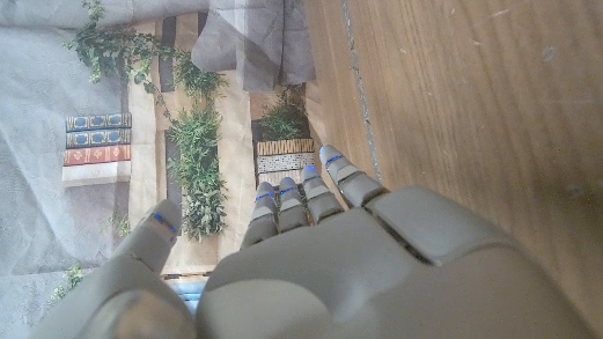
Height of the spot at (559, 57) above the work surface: 0.0cm
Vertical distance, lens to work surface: 9.7cm
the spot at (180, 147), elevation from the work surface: 30.6cm
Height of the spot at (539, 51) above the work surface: 0.0cm
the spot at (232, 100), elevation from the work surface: 18.3cm
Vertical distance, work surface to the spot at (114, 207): 44.8cm
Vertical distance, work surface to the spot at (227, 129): 20.4cm
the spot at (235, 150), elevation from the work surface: 19.2cm
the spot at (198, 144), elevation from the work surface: 26.8cm
